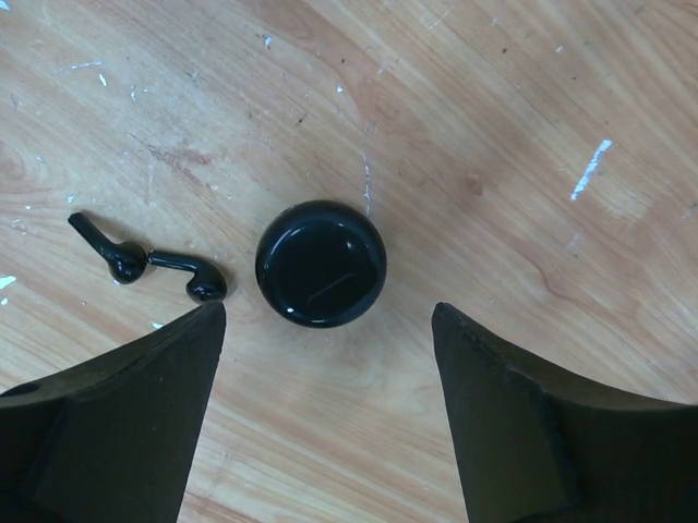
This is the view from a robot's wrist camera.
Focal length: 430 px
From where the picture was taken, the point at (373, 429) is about 201 mm away.
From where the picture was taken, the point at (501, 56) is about 154 mm away.
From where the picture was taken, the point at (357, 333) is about 184 mm away.
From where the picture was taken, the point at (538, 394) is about 72 mm away.
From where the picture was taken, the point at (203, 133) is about 154 mm away.
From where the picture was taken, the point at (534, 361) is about 94 mm away.
